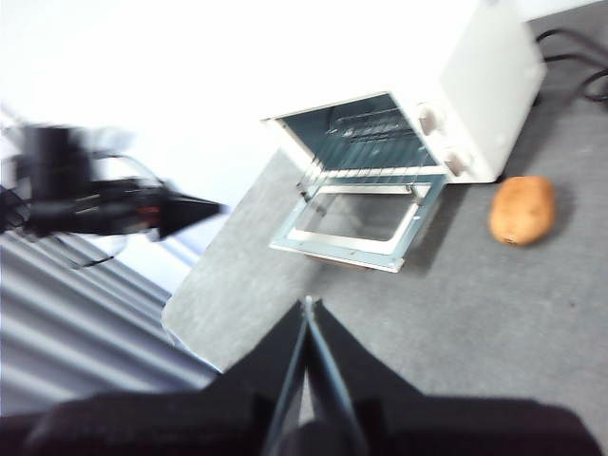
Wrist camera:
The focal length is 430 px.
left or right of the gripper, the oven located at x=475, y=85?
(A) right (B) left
(A) right
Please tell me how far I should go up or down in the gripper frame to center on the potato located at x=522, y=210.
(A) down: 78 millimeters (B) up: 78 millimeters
(A) down: 78 millimeters
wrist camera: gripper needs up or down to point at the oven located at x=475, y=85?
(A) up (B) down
(A) up
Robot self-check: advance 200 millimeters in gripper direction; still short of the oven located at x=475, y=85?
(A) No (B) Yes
(B) Yes
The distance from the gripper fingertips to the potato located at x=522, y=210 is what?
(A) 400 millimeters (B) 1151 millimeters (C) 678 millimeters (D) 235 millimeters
(A) 400 millimeters
